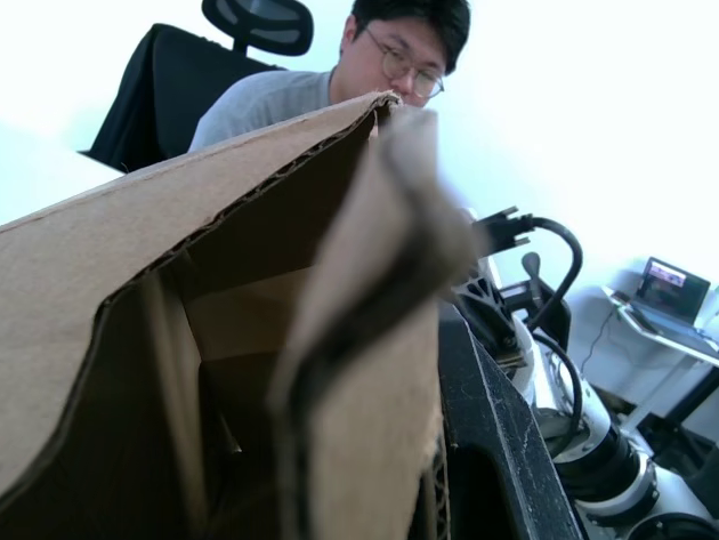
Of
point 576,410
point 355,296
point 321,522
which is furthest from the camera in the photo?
point 576,410

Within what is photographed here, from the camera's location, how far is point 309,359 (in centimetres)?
8.4

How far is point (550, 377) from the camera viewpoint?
0.287 m

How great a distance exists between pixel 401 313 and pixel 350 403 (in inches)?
0.77

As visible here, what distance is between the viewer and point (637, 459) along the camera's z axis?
0.314 m

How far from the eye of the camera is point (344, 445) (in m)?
0.076

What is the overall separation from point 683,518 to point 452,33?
2.395ft

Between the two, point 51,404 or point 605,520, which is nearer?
point 51,404

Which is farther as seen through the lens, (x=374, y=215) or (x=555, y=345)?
(x=555, y=345)

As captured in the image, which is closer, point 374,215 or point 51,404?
point 51,404

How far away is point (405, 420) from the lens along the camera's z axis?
0.293 feet

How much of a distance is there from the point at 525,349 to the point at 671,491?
0.664ft

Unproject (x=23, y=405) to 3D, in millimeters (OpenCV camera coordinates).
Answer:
(-51, 21, 68)

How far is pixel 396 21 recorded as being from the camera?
0.738 m

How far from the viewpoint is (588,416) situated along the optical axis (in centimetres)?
29.7

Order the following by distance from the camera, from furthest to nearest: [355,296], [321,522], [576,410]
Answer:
[576,410], [355,296], [321,522]

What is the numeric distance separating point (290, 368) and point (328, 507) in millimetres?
29

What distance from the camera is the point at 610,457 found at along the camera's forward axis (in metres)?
0.306

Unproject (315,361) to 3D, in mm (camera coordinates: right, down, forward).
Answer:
(-8, 17, 83)

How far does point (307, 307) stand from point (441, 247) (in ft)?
0.100

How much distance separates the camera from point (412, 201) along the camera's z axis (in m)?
0.095

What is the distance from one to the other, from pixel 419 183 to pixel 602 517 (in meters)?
0.335

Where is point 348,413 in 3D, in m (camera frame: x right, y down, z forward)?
(-0.002, 0.026, 0.082)
